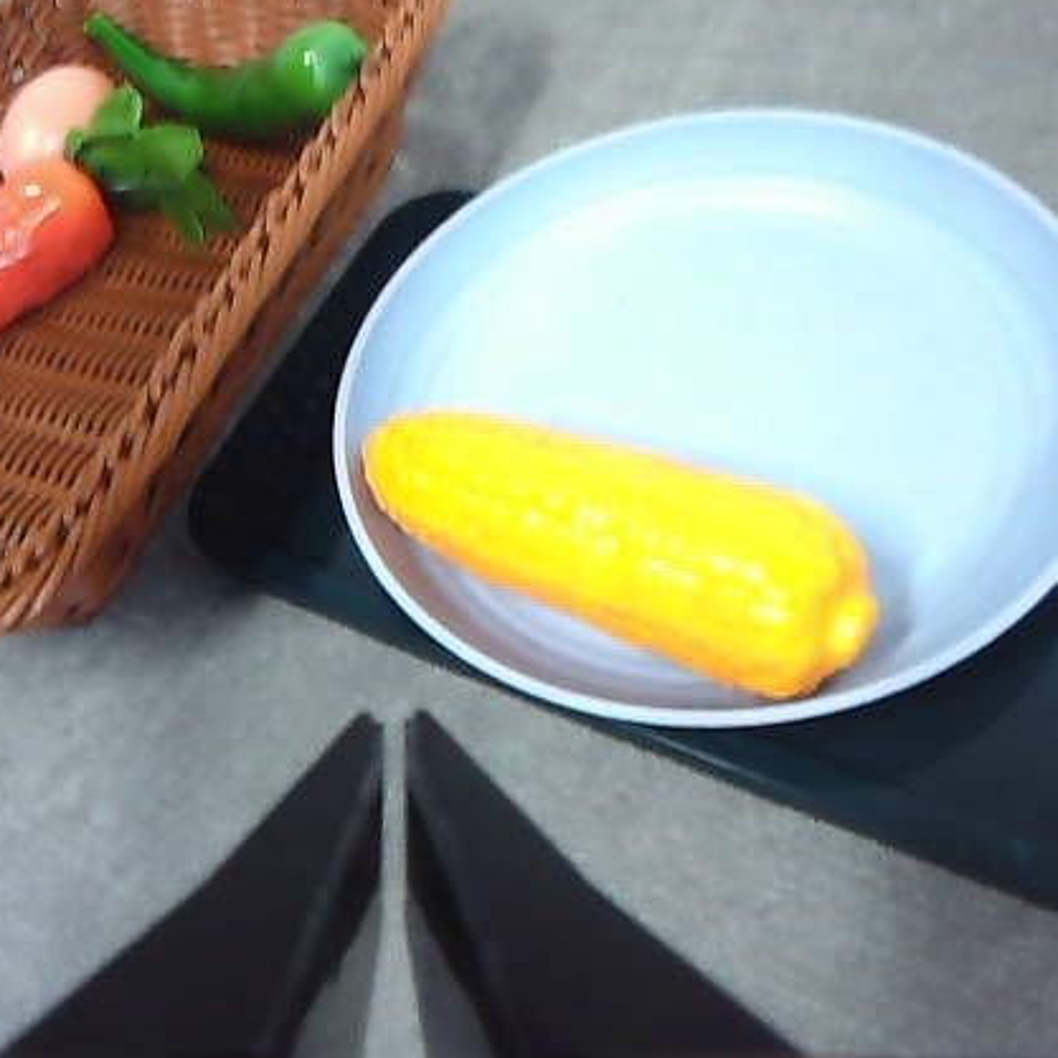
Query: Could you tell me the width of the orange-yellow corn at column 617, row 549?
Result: About 4.3 cm.
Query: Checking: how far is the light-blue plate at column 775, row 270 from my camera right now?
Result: About 33.9 cm.
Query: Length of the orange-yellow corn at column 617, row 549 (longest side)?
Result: About 12.9 cm.
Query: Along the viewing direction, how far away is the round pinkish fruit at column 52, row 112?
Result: About 41.7 cm.
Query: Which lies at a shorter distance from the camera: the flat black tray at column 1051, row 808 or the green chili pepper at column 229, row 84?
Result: The flat black tray.
